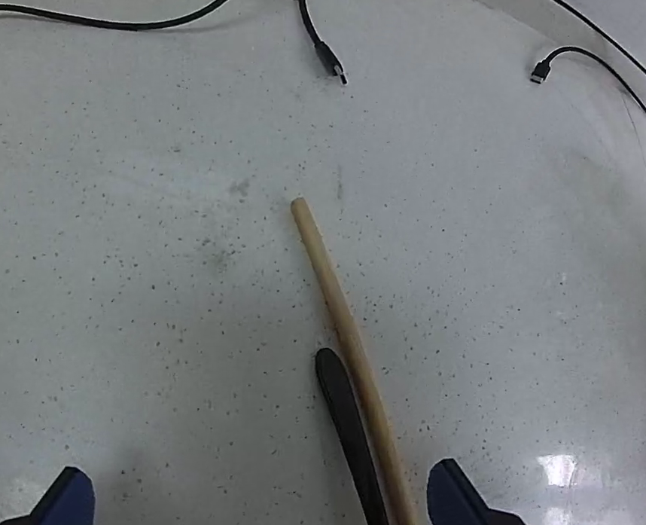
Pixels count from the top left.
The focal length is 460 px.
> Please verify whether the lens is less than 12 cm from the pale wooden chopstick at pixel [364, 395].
No.
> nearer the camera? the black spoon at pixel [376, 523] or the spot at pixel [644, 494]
The black spoon at pixel [376, 523].
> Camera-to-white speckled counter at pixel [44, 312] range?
14.8 cm.
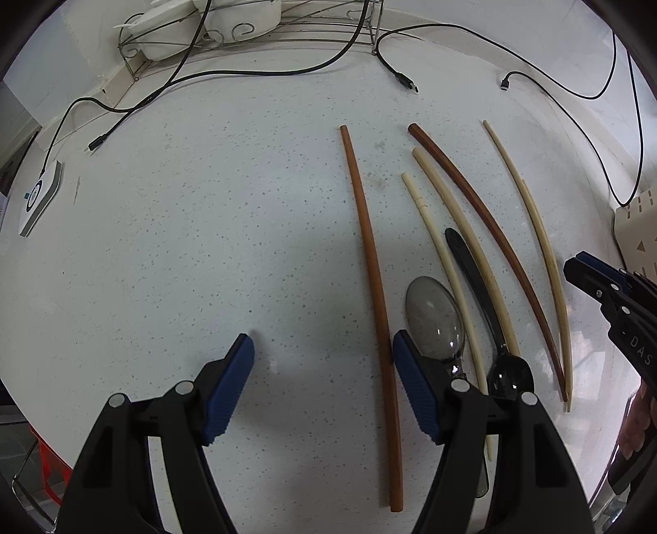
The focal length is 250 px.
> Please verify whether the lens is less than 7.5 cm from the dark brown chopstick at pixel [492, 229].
No.
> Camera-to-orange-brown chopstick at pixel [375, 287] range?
13.6 cm.
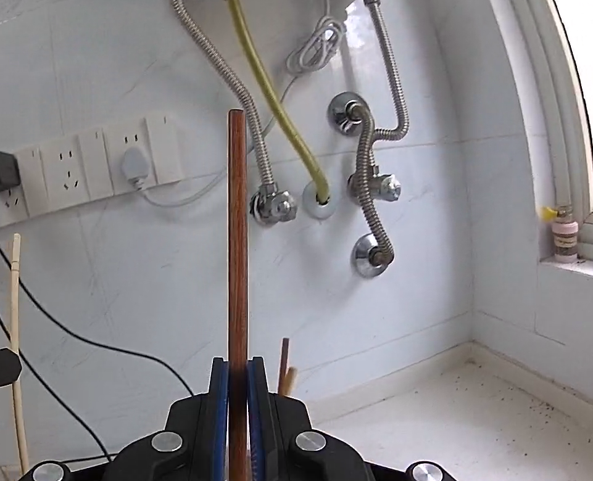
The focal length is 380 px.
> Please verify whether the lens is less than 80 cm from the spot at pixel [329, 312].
Yes.
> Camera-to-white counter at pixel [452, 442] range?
45.2 cm.
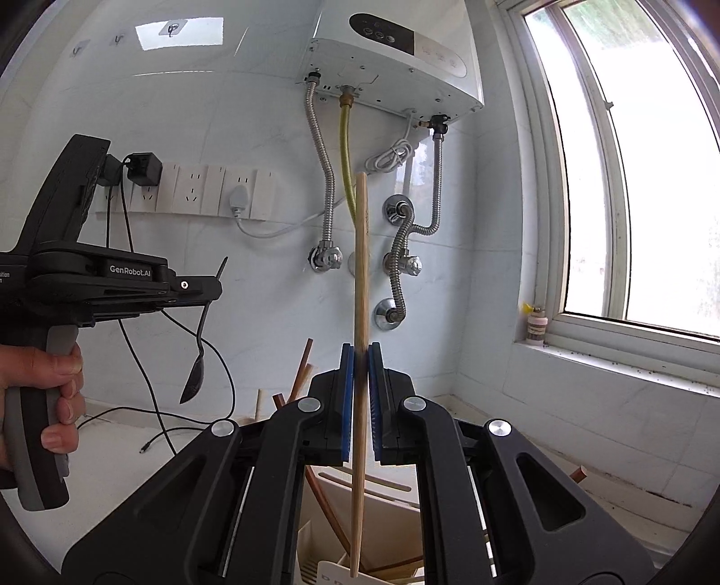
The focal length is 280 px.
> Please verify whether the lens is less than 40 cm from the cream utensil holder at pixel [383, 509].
Yes.
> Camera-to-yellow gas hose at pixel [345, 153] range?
43.3 cm.
